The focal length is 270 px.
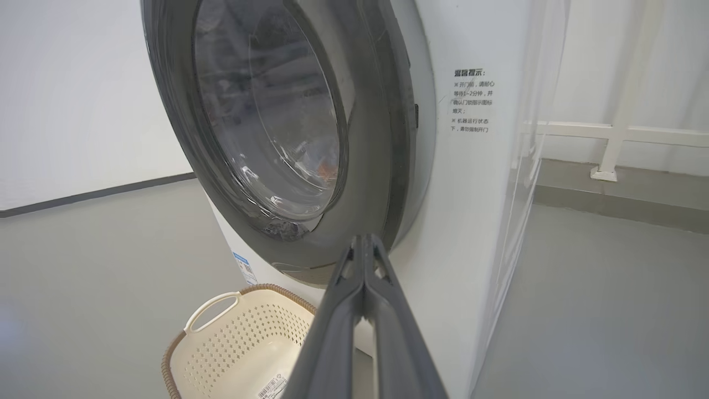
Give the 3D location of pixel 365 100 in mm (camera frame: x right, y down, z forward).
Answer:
(10, -67, 189)

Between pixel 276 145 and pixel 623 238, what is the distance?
2.849ft

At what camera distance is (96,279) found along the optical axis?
81.8 cm

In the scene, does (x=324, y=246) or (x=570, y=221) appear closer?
(x=324, y=246)

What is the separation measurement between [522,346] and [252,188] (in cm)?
53.8

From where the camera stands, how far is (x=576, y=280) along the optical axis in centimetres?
56.8

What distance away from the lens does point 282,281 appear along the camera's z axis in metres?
0.54

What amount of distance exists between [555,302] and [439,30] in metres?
0.59

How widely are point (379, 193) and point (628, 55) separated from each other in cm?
83.6

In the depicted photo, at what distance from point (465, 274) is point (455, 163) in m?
0.11

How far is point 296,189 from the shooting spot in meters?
0.45

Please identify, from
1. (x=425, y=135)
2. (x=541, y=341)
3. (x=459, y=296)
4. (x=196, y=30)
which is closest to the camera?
(x=425, y=135)

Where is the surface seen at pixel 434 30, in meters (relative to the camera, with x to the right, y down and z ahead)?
(0.056, -0.113, 0.182)

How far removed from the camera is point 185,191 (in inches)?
53.76

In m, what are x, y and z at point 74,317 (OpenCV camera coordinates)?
(-0.742, 0.325, 0.689)

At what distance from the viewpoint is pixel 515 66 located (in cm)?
16.4

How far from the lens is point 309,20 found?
19.0cm

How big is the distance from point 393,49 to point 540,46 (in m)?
0.10

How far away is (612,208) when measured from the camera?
70.4cm

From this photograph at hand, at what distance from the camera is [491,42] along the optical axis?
0.17m

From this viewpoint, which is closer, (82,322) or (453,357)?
(453,357)

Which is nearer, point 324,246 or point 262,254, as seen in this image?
point 324,246

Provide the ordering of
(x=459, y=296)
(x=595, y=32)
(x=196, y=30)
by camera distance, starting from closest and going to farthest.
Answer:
1. (x=459, y=296)
2. (x=196, y=30)
3. (x=595, y=32)
